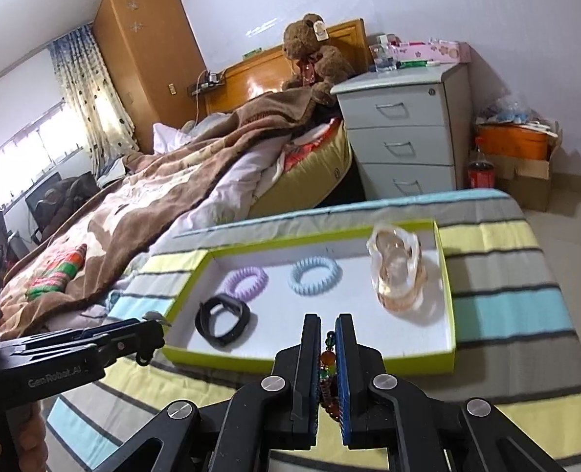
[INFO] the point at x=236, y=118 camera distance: 133.5 centimeters
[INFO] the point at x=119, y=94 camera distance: 223.9 centimeters
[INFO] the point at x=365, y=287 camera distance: 27.8 centimeters
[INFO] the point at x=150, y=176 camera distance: 155.9 centimeters
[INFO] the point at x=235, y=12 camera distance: 158.3 centimeters
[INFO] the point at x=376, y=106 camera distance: 90.7 centimeters
